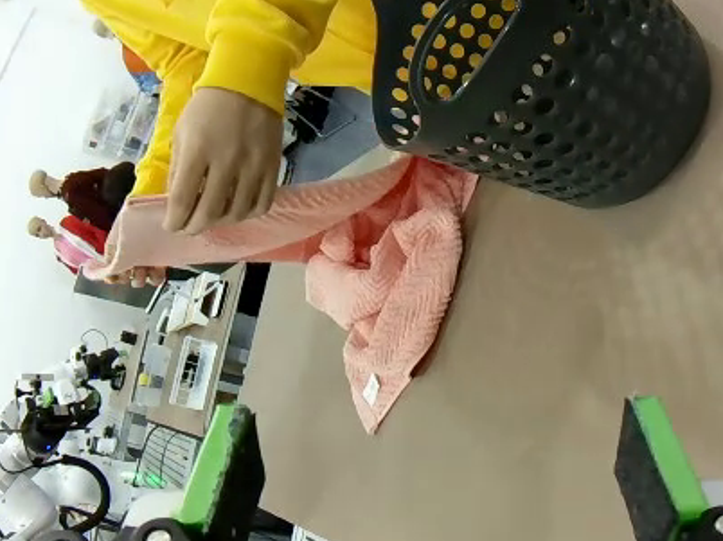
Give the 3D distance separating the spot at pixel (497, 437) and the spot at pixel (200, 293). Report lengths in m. approx. 2.00 meters
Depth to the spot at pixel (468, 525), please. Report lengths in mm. approx. 564 millimeters
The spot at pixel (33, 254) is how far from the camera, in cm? approx. 434 centimeters
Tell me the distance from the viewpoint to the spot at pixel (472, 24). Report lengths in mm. approx. 543 millimeters
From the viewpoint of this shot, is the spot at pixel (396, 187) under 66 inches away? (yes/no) yes
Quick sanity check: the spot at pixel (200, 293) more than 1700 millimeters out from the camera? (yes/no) yes
